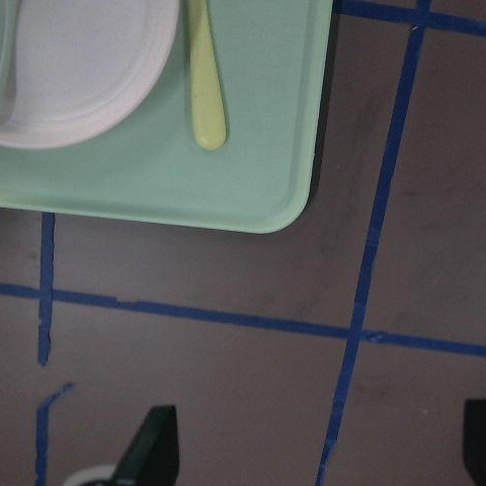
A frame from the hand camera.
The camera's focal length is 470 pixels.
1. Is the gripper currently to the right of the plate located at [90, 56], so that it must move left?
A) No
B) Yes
B
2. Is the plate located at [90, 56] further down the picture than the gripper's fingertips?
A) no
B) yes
A
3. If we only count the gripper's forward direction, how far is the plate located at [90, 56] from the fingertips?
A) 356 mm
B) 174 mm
B
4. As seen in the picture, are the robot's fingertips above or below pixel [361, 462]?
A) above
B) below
A
